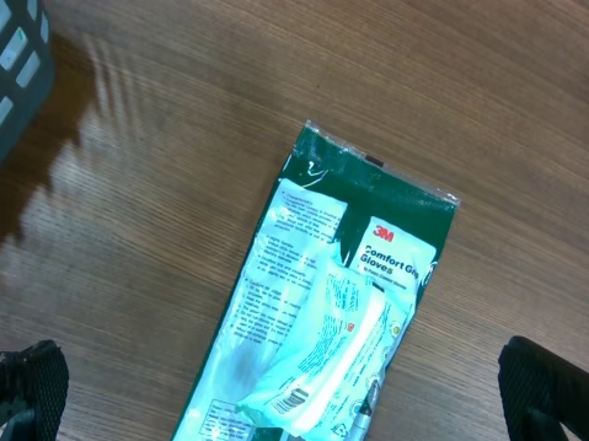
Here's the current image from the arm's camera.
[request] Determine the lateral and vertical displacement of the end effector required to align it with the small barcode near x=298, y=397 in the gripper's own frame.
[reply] Right by 0.4 centimeters and down by 12.8 centimeters
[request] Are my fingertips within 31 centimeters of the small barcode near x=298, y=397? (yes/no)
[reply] Yes
